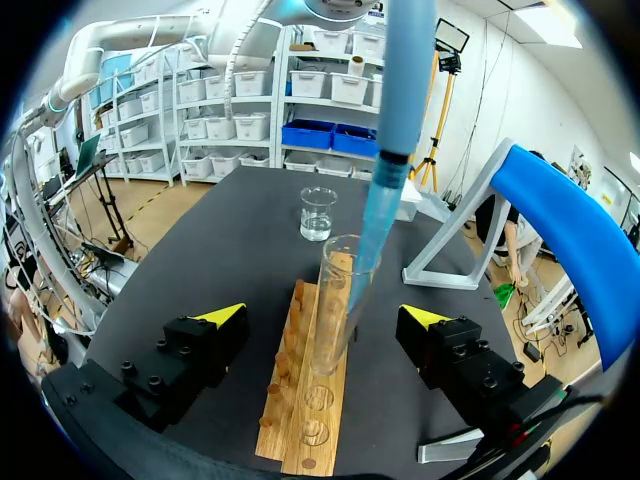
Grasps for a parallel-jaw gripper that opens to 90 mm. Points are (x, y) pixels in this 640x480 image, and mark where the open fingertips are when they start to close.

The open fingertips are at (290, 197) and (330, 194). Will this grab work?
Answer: No

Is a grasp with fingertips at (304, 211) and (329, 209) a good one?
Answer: No

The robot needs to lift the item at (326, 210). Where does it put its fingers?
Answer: [[294, 208], [340, 213]]

